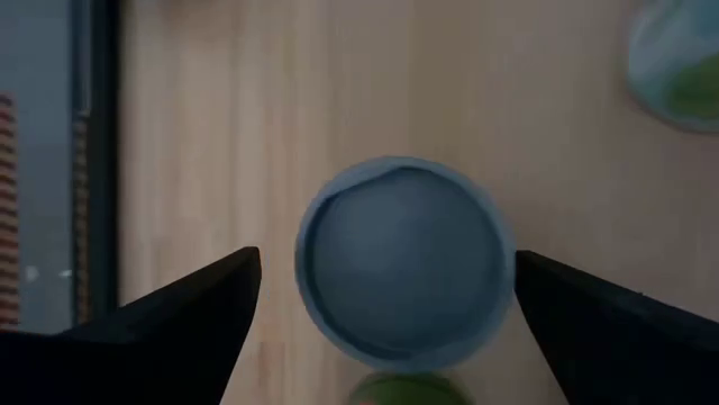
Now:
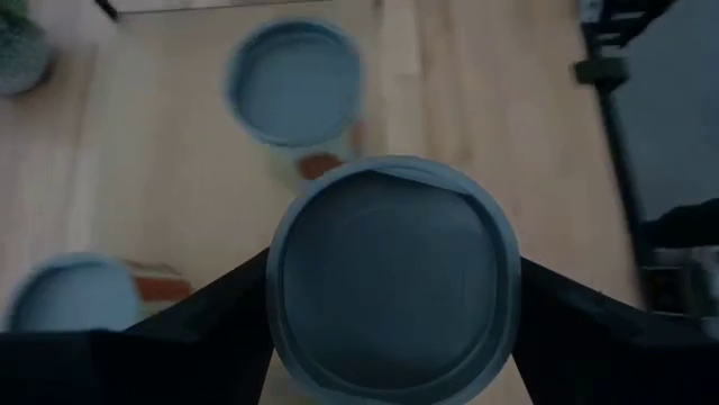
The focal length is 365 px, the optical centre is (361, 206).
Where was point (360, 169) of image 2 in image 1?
moved
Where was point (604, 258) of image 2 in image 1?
out of view
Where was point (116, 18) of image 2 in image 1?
out of view
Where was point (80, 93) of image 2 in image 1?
out of view
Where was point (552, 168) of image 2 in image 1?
out of view
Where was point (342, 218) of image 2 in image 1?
moved
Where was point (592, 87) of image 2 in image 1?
out of view
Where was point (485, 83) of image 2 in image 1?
out of view
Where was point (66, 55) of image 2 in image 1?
out of view
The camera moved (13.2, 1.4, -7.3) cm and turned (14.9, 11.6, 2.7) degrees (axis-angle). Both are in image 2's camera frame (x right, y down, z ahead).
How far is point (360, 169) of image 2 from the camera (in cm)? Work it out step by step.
In image 1: it moved, so can't triangulate
Depth ~ 9.0 cm
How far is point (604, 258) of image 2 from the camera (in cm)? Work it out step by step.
In image 1: out of view, so can't triangulate
Depth ~ 37.4 cm
